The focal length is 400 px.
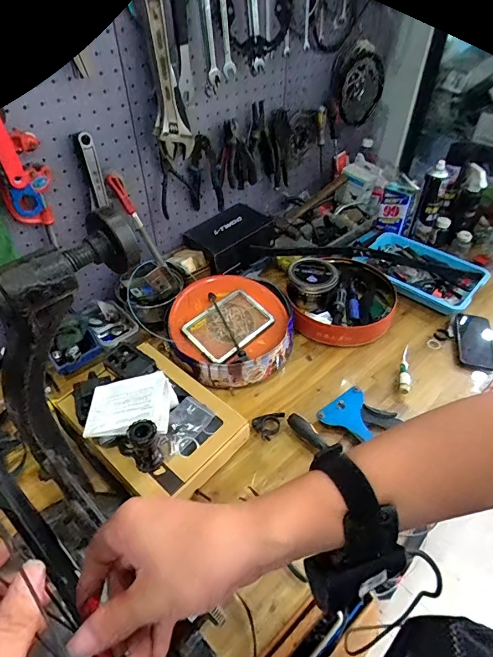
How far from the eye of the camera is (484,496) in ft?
0.883

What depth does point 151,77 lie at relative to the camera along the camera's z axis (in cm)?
78.4

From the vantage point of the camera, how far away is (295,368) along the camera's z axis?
91.0 cm

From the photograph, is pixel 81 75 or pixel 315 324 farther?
pixel 315 324

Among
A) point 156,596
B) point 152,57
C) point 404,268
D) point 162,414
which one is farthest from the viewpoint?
point 404,268

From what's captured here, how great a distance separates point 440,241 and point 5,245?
1.149 meters

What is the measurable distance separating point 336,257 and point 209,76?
0.551m

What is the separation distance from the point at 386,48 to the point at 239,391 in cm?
107.6

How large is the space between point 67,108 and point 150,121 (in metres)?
0.169

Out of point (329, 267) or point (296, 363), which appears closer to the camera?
point (296, 363)

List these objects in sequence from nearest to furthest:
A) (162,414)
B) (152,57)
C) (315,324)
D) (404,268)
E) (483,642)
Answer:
(483,642), (162,414), (152,57), (315,324), (404,268)

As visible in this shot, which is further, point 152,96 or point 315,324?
point 315,324

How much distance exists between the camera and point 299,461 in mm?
763

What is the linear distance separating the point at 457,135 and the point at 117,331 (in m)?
1.090

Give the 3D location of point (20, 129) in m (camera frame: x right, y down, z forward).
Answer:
(-0.398, -0.351, 0.697)

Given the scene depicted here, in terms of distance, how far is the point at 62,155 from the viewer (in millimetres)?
764

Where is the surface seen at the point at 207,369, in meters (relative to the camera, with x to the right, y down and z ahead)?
(-0.082, 0.086, 0.828)

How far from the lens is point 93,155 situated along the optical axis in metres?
0.764

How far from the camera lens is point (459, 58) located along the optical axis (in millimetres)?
1009

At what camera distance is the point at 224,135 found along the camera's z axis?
951 millimetres

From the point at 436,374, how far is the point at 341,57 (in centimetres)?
85.0

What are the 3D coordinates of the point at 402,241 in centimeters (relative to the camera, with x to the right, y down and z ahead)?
(47.3, -26.5, 120.0)

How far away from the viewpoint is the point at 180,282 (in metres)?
0.979
